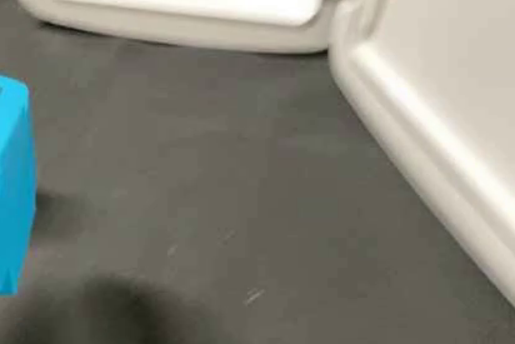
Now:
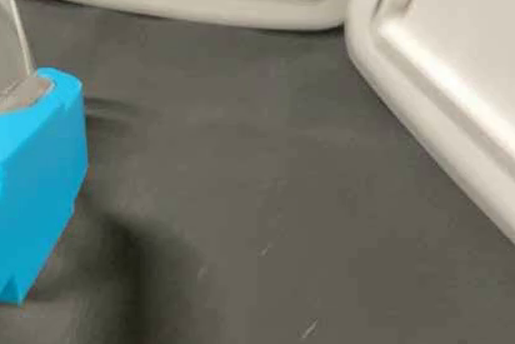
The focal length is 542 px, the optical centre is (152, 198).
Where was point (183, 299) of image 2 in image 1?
[156, 272]
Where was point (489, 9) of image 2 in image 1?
[430, 33]
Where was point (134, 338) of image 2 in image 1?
[113, 299]
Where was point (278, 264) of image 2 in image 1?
[239, 247]
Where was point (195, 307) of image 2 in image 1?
[166, 278]
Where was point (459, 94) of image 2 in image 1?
[412, 107]
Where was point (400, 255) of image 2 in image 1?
[347, 243]
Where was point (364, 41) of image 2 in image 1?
[340, 62]
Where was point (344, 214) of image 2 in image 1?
[304, 209]
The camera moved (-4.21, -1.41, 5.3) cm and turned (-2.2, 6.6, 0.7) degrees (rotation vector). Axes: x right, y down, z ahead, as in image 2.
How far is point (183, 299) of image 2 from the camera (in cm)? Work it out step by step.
In image 1: (156, 272)
Lens distortion: small
With the camera's turn undone = (156, 272) rotated by (2.2, -6.6, -0.7) degrees = (94, 252)
Parallax in x = 94 - 183 = -89 px
Pixels from centre = 94 - 152 = -58 px
Depth = (focal length · move right - pixels from centre · move ahead) / parallax = (542 · (-4.21) - (-58) · 5.3) / (-89) = (-2281.82 - (-307.4)) / (-89) = -1974.42 / (-89) = 22.2 cm
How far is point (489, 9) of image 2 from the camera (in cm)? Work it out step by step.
In image 1: (430, 33)
Lens distortion: too large to triangulate
Depth ≈ 25.4 cm
